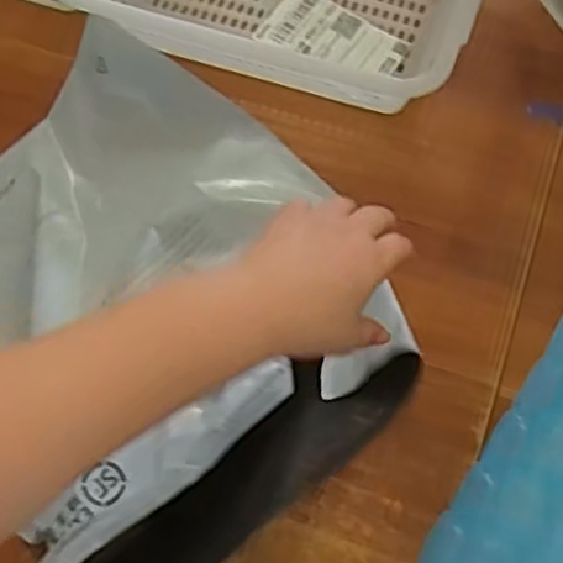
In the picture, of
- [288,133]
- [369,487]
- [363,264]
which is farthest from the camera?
[288,133]

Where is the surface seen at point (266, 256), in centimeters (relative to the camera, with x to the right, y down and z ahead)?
(-0.8, -1.4, 41.5)

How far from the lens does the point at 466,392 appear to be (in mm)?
607

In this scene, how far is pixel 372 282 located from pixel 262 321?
8.1 cm

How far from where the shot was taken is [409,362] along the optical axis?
525mm

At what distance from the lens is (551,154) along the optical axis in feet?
2.210

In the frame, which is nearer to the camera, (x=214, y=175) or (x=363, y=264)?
(x=363, y=264)

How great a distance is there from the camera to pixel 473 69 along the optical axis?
715mm

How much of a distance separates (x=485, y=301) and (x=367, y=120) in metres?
0.193

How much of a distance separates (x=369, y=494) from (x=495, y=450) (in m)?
0.175

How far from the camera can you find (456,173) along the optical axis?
26.82 inches

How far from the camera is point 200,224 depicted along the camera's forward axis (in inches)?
24.47

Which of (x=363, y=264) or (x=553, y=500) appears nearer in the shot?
(x=553, y=500)

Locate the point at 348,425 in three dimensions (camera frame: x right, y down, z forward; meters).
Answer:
(0.045, 0.094, 0.539)

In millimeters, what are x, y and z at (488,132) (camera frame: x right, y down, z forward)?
(184, -132, 690)

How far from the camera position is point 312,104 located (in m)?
0.692

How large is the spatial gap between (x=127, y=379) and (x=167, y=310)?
0.037 metres

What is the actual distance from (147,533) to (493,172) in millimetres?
396

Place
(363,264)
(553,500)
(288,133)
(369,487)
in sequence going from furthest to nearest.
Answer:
(288,133) → (369,487) → (363,264) → (553,500)

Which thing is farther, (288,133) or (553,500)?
(288,133)

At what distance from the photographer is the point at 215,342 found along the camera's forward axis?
0.392 meters

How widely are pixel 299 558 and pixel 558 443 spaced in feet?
0.797

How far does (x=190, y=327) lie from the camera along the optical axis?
0.387 metres
